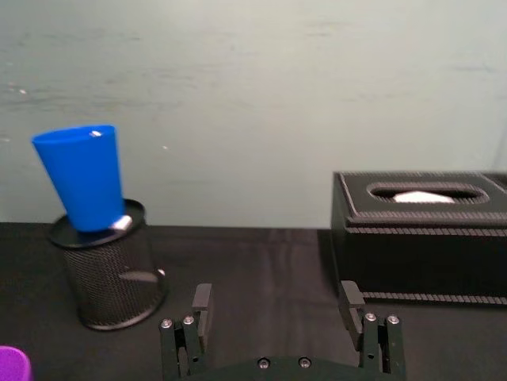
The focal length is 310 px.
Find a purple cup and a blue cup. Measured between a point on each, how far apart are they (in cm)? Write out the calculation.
Purple cup: at (14, 363), depth ≈ 18.9 cm
Blue cup: at (78, 156), depth ≈ 23.3 cm
Gap across the image ≈ 13.1 cm
Depth gap = 23.3 - 18.9 = 4.4 cm
Distance = √(gap across the image² + depth gap²) = √(13.1² + 4.4²) = 13.8 cm
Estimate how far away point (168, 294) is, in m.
0.333
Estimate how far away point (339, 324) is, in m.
0.284
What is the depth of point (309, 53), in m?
0.632
